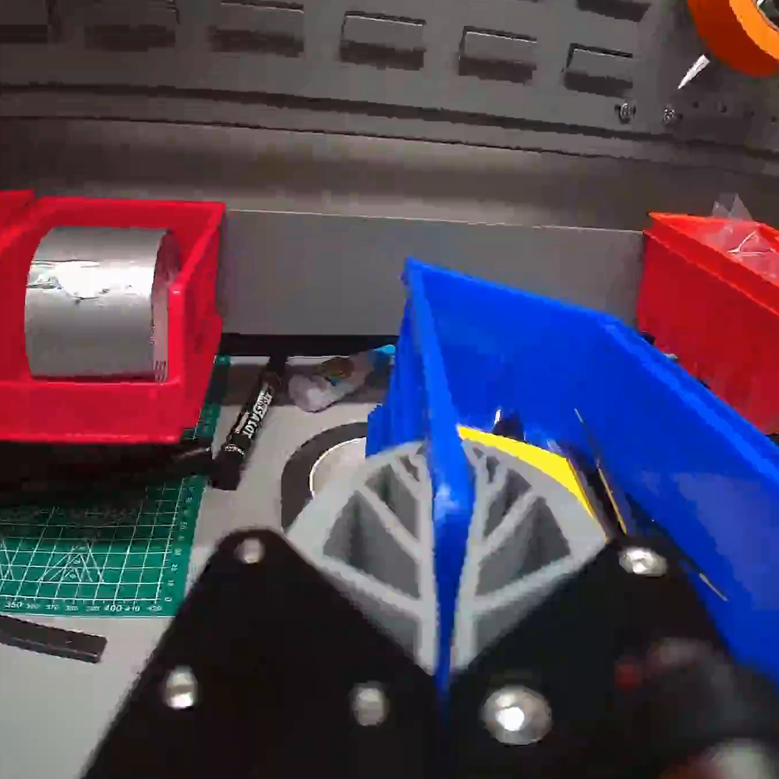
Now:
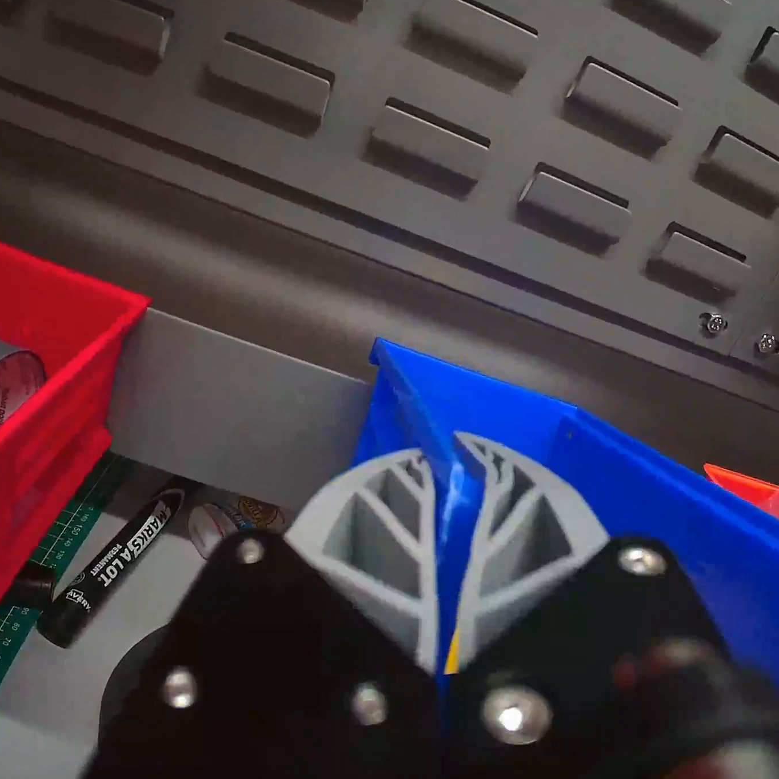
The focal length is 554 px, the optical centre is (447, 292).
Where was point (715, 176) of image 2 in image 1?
[591, 1]
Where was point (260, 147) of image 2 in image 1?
[266, 74]
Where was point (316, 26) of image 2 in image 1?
out of view
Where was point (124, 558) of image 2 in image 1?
[254, 420]
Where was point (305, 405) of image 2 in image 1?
[356, 248]
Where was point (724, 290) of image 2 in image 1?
[624, 83]
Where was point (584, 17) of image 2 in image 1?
out of view
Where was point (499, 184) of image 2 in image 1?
[441, 50]
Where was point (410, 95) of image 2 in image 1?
[360, 4]
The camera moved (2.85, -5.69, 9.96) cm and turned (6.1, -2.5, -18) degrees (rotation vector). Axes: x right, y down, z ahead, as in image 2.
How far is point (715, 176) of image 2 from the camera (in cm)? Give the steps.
Match in image 1: (591, 1)
Lens distortion: too large to triangulate
Estimated depth ~ 25.8 cm
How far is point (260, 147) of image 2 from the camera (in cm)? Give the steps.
Match in image 1: (266, 74)
Lens distortion: small
Without the rotation = (266, 74) rotated by (-6.1, 2.5, 18) degrees = (362, 102)
Parallax in x = 362 - 260 = 102 px
Pixels from centre = 362 - 447 = -85 px
Depth = (focal length * move right - pixels from centre * move ahead) / parallax = (554 * 2.85 - (-85) * 9.96) / 102 = (1578.9 - (-846.6)) / 102 = 2425.5 / 102 = 23.8 cm
